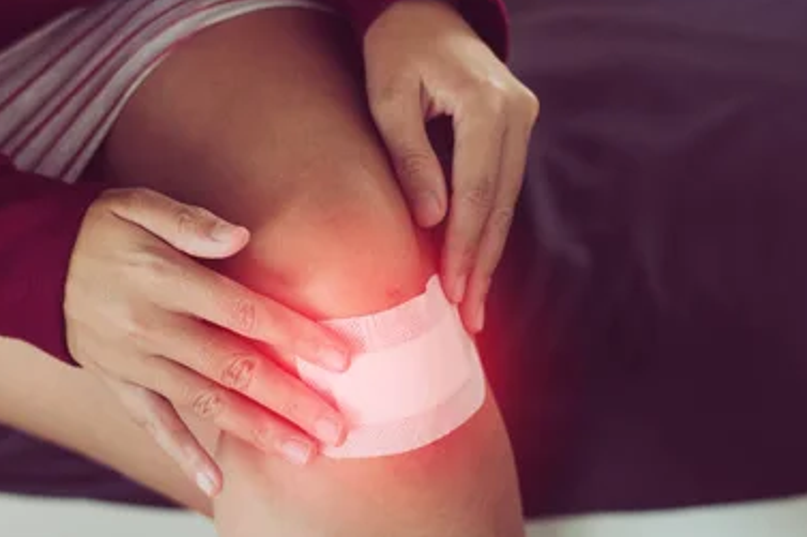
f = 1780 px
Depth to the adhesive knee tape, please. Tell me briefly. It's about 90 cm away.
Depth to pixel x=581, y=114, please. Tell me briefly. It's about 124 cm away.
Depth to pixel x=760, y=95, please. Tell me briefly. It's about 123 cm away.
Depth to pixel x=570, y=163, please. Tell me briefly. It's about 119 cm away.
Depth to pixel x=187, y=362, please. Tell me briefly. It's about 92 cm away.
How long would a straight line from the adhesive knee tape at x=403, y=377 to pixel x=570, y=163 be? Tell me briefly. ~34 cm
